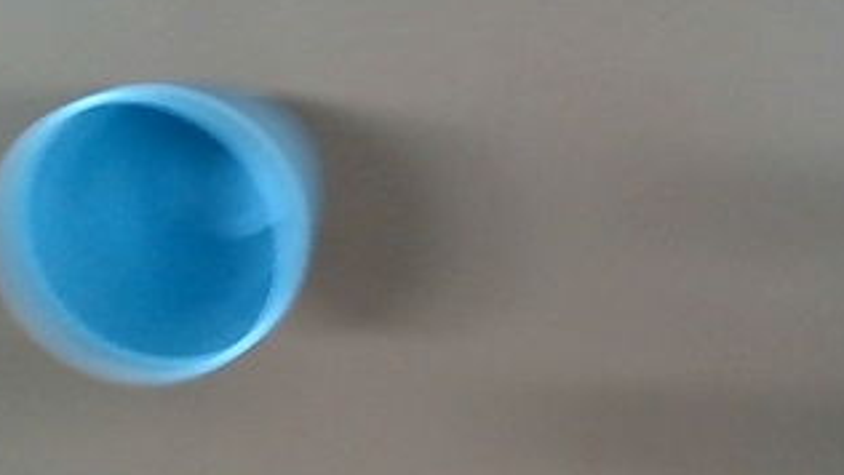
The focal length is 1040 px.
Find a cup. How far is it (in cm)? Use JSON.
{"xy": [150, 236], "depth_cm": 36.0}
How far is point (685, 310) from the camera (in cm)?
38.2
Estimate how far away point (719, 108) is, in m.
0.361
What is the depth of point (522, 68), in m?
0.357
